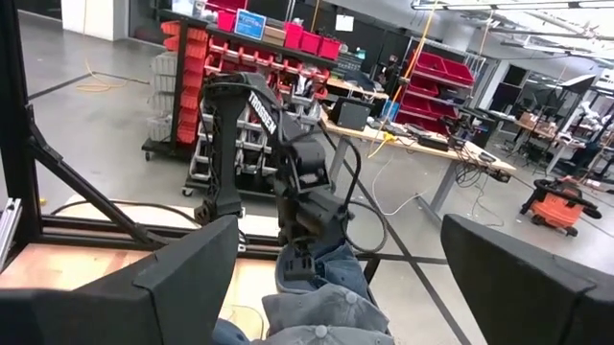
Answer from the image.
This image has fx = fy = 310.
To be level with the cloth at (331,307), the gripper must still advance 24.4 cm.
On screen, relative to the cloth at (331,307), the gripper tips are higher.
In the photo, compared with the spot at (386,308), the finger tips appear higher.
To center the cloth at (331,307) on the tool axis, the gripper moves 2.1 cm to the right and 27.2 cm down.
